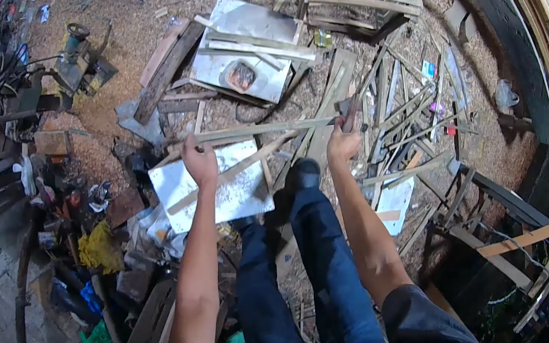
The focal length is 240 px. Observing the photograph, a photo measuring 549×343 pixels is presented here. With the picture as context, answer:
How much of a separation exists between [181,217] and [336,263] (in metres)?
0.486

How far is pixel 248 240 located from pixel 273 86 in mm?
603

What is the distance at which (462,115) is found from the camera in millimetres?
1011

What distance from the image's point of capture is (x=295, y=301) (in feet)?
4.260

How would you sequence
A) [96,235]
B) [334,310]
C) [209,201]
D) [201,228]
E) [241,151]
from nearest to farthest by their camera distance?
1. [201,228]
2. [209,201]
3. [334,310]
4. [241,151]
5. [96,235]

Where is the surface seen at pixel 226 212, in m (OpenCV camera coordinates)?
(-0.149, 0.127, 0.712)

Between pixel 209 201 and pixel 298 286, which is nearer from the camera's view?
pixel 209 201

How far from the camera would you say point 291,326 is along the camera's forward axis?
0.553 m

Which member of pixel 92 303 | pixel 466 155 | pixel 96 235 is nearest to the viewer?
pixel 92 303

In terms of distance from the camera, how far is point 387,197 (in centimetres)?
107.5

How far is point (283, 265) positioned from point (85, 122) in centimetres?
120.4

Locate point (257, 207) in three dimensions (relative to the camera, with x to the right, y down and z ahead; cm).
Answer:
(-5.3, 11.1, 71.6)

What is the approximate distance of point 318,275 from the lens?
62.2 centimetres

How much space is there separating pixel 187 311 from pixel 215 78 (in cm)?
68.2

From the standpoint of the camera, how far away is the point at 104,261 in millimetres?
881

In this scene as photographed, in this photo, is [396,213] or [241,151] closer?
[241,151]

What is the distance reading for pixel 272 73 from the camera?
73.7 centimetres

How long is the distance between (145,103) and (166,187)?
462 mm

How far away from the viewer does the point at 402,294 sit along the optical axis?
0.794ft

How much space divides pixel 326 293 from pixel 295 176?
1.846 ft

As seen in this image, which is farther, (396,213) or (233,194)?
(396,213)

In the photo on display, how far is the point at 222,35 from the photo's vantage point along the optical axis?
2.186 ft

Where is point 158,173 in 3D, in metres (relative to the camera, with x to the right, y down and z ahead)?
(-0.346, 0.011, 0.640)
